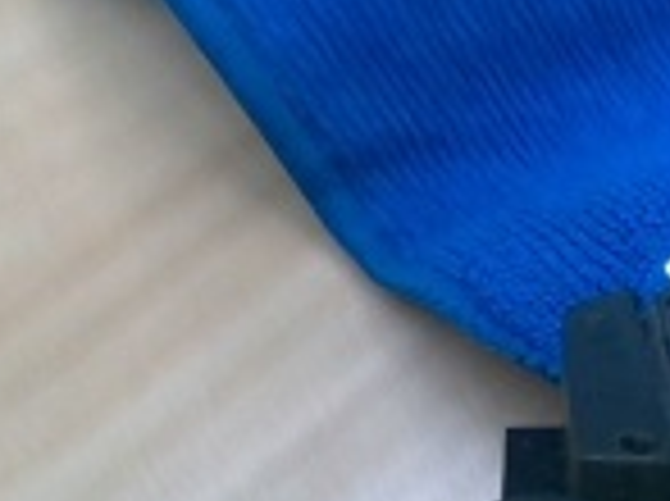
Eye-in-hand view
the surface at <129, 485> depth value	138 mm.
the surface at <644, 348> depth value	88 mm.
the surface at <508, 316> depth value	114 mm.
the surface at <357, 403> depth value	137 mm.
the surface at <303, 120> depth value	136 mm.
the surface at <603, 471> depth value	73 mm.
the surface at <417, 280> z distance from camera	132 mm.
